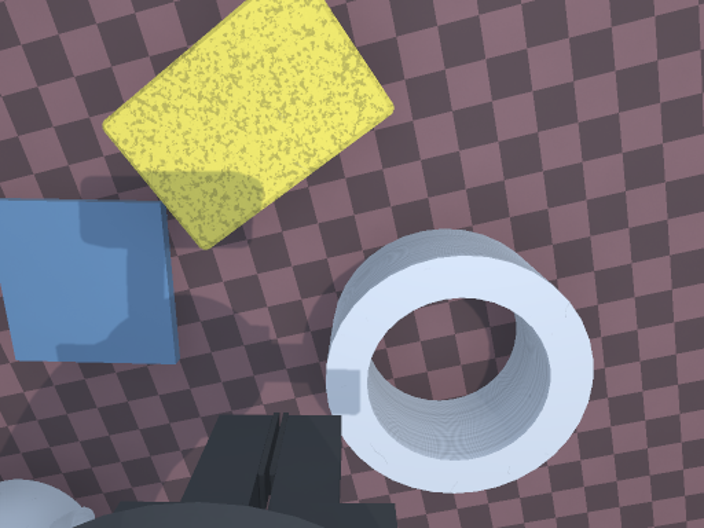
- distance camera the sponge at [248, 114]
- 195 mm
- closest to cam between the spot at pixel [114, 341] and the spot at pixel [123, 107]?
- The spot at pixel [123, 107]
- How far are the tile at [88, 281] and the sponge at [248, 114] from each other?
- 120 mm
